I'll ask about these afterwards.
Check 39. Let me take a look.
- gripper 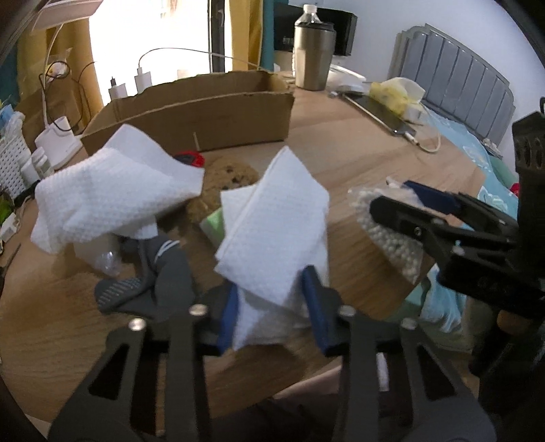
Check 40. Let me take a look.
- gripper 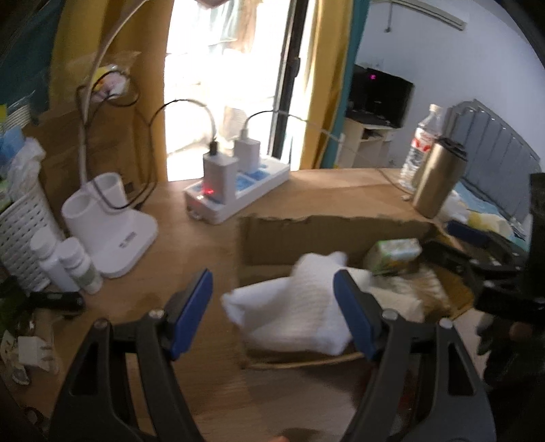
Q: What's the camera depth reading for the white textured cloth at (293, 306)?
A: Close to 13.2 cm.
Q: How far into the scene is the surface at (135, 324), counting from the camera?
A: Roughly 6.7 cm from the viewpoint.
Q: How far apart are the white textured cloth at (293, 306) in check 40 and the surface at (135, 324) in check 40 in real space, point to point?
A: ~9.9 cm
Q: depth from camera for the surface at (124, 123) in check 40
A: Depth: 21.2 cm.
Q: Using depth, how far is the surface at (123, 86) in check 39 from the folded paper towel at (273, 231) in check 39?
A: approx 41.4 cm
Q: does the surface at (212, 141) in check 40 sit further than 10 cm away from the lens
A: Yes
